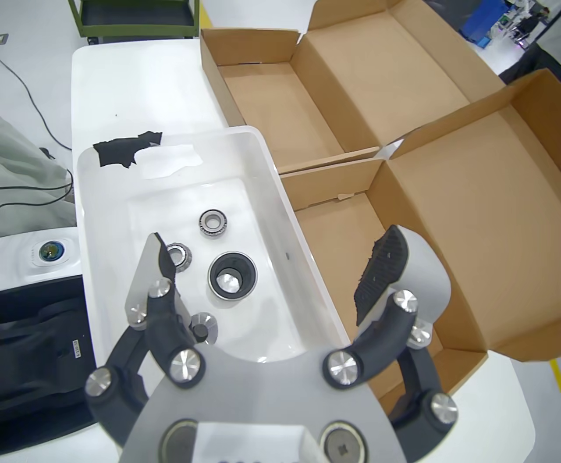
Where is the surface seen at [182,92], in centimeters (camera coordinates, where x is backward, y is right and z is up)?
(-37.7, -17.0, 23.7)

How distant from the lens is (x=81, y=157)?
19.9cm

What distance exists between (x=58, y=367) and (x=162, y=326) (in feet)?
2.150

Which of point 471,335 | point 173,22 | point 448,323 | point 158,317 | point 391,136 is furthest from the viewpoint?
point 173,22

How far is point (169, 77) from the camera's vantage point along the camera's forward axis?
38.4 cm

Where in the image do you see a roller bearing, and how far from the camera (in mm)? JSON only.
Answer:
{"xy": [212, 223], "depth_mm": 302}

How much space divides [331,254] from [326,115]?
0.287m

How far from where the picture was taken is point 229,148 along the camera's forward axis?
0.274 meters

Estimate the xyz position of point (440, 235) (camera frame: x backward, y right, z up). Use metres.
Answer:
(-0.290, 0.241, -0.021)

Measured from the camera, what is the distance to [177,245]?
269mm

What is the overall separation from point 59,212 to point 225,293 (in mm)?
672

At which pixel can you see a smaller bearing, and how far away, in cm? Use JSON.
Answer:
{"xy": [180, 256], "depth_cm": 27.0}

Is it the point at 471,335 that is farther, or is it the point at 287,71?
the point at 287,71

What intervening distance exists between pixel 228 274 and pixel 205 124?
261 mm

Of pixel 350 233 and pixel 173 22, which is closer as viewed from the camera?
pixel 350 233

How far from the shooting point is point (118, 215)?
0.910 feet

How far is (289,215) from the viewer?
0.746ft

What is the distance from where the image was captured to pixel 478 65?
33.9 centimetres

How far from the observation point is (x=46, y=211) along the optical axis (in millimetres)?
538

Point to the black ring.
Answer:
(230,276)
